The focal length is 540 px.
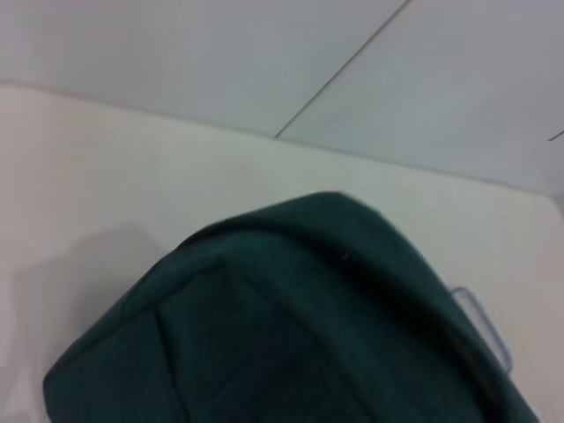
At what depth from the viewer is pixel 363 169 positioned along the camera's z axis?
60.9 centimetres

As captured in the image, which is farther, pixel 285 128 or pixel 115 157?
pixel 285 128

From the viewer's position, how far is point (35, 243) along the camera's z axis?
343mm

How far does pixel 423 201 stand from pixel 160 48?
1.260 feet

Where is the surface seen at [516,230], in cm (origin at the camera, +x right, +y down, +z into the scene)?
(33.9, 2.3, 76.5)

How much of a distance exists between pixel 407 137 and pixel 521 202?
31.5 centimetres

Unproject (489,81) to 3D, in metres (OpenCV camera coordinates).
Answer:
(0.211, -0.132, 0.538)

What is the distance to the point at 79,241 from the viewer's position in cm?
36.2

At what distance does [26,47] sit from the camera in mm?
365

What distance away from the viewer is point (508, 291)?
26.40 inches

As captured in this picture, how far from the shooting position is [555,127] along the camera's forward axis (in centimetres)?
66.6

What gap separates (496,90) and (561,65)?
0.06 meters

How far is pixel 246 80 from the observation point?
448mm

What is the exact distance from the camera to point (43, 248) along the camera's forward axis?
34.5 cm

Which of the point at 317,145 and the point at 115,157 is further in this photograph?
the point at 317,145

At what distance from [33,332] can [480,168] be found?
60.0 cm

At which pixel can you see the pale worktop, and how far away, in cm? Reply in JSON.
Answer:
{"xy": [88, 168], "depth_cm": 39.3}
